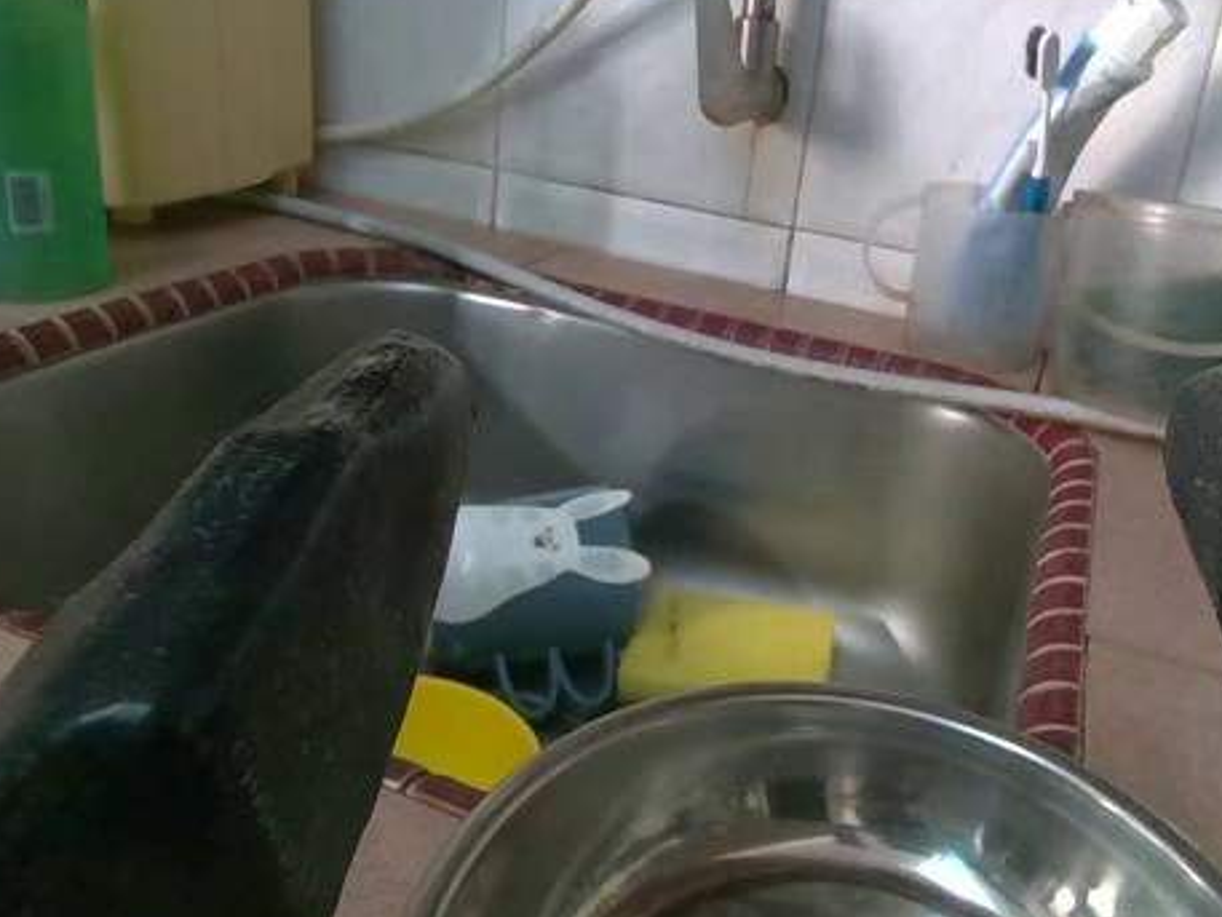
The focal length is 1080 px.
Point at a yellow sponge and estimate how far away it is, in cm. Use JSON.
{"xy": [701, 640], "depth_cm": 51.4}
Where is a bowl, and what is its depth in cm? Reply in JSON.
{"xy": [771, 835], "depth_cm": 21.3}
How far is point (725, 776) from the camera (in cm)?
21.4
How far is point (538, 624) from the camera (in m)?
0.495
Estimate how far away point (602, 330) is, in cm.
56.0
